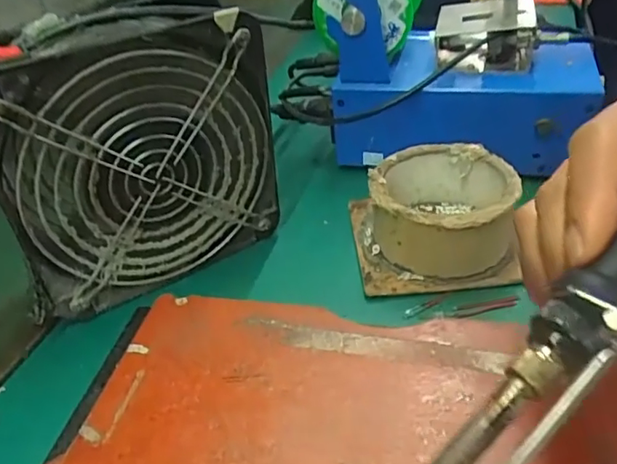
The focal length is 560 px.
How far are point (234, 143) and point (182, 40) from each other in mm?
65

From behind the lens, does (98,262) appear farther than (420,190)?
No

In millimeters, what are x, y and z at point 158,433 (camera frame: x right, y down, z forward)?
(-61, 82, 223)

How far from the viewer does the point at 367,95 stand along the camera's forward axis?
0.39 metres

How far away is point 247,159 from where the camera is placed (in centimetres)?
33.2

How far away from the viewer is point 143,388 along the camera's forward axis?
24.2 centimetres

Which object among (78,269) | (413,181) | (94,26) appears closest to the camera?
(94,26)

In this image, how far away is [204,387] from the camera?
0.24 m

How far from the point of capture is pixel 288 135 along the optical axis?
18.82 inches

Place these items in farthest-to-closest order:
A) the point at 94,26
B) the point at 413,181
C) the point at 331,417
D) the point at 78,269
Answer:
1. the point at 413,181
2. the point at 78,269
3. the point at 94,26
4. the point at 331,417

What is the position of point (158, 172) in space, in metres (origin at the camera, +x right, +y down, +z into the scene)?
(-0.082, -0.032, 0.303)

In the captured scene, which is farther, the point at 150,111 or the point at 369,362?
the point at 150,111

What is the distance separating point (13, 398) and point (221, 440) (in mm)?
140

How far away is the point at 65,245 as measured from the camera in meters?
0.29

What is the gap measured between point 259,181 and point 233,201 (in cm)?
2.1

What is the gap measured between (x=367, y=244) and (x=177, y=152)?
0.13 metres

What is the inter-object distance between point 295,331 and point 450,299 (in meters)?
0.11

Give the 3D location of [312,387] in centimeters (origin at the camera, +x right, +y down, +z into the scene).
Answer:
(0.2, 6.7, 23.5)

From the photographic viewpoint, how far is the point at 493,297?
317mm

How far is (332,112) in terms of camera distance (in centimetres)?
41.1

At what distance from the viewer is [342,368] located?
0.792 ft

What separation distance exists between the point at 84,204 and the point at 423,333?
18.3 cm

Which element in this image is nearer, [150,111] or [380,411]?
[380,411]
